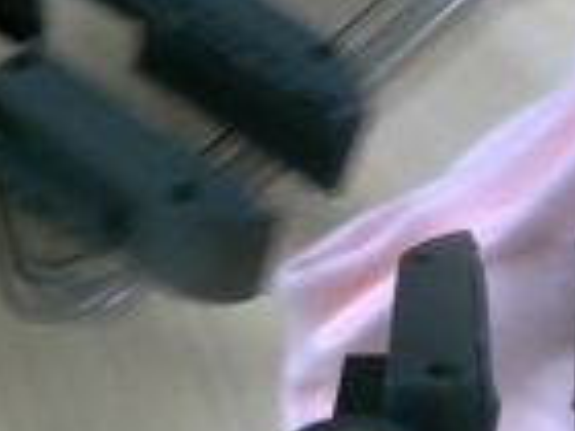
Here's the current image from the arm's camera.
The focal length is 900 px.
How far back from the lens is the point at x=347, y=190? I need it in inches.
Depth: 7.0 in.
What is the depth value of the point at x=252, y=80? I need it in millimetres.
130 mm or so.
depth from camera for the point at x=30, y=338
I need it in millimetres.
212 mm or so.
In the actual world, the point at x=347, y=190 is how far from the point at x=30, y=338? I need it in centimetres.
Looks like 8.3 cm.
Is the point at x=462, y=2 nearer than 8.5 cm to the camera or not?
No
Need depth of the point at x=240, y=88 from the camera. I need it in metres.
Estimated at 0.133 m.
